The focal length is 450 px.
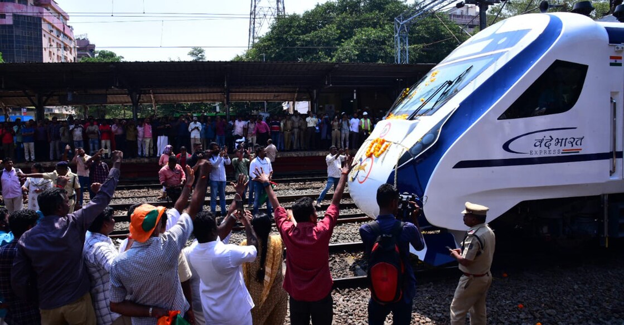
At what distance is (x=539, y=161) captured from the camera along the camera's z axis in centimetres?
601

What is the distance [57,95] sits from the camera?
19.2 meters

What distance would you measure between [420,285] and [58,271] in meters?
4.68

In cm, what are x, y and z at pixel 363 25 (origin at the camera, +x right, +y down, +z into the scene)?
(478, -1264, 4191)

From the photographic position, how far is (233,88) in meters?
19.8

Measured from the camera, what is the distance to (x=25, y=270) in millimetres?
3404

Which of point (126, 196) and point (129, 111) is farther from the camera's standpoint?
point (129, 111)

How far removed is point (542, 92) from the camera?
6.04 meters

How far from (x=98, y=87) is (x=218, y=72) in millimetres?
5258

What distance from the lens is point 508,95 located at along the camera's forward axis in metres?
5.84

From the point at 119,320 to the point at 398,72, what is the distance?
16978 millimetres

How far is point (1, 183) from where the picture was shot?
31.1ft

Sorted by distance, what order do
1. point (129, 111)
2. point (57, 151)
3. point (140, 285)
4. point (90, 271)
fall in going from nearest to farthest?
point (140, 285), point (90, 271), point (57, 151), point (129, 111)

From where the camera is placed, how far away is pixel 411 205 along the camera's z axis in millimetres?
5145

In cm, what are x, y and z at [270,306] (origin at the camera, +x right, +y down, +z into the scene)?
(-38, 131, 415)

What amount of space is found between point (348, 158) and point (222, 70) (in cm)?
1416

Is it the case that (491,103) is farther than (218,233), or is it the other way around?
(491,103)

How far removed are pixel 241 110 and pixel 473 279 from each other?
107 feet

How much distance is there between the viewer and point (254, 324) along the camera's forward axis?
4.11 metres

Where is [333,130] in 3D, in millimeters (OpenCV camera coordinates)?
(883, -1313, 18469)

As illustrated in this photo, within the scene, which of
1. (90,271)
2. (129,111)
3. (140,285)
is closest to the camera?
(140,285)

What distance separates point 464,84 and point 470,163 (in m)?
1.19
